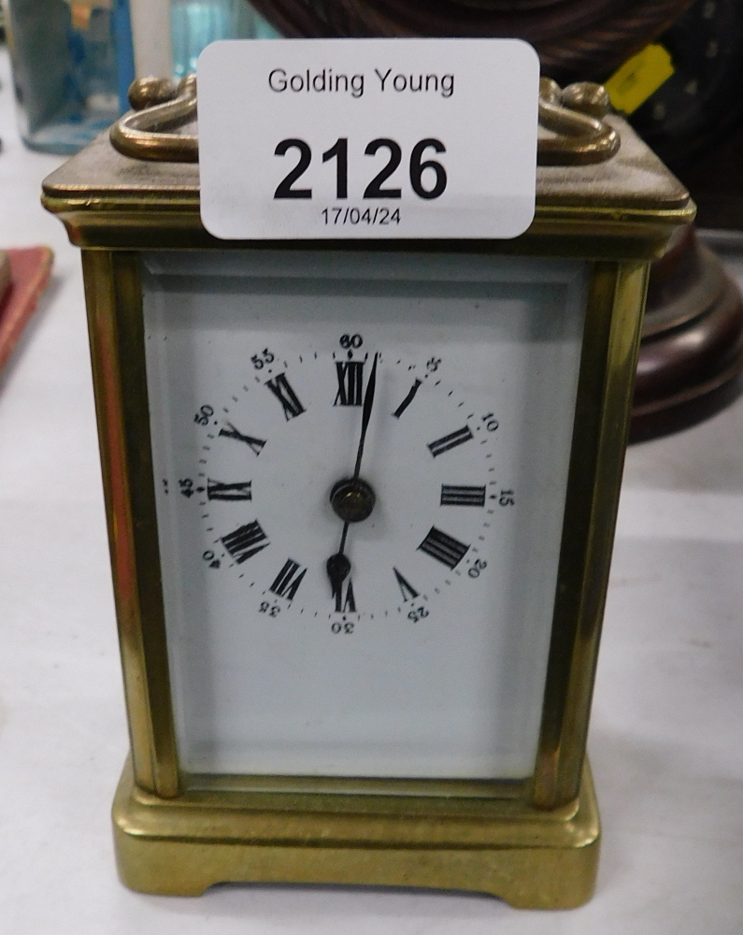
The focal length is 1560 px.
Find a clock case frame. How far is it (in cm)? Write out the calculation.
Position in the image: (368, 813)
Endpoints: (351, 881), (379, 241)
Apparent size = sqrt((379 - 351)^2 + (881 - 241)^2) = 641 px
Actual size ≈ 9.7 cm
Distance from the camera = focal length * actual size / apparent size = 1560 * 9.7 / 641 = 23.6 cm
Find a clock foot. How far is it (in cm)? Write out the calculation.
Position in the image: (356, 842)
Endpoints: (117, 831), (595, 850)
Apparent size = sqrt((595 - 117)^2 + (850 - 831)^2) = 478 px
Actual size ≈ 7.6 cm
Distance from the camera = focal length * actual size / apparent size = 1560 * 7.6 / 478 = 24.8 cm
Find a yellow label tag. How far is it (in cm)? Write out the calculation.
Position in the image: (639, 79)
Endpoints: (611, 105), (666, 51)
Apparent size = sqrt((666 - 611)^2 + (105 - 51)^2) = 77 px
Actual size ≈ 1.7 cm
Distance from the camera = focal length * actual size / apparent size = 1560 * 1.7 / 77 = 34.4 cm
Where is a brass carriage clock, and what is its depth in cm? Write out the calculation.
Position in the image: (364, 519)
Endpoints: (352, 878), (369, 244)
Apparent size = sqrt((369 - 352)^2 + (878 - 244)^2) = 634 px
Actual size ≈ 9.4 cm
Distance from the camera = focal length * actual size / apparent size = 1560 * 9.4 / 634 = 23.1 cm
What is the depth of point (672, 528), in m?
0.350
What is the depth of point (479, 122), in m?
0.201
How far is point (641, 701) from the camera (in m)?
0.295
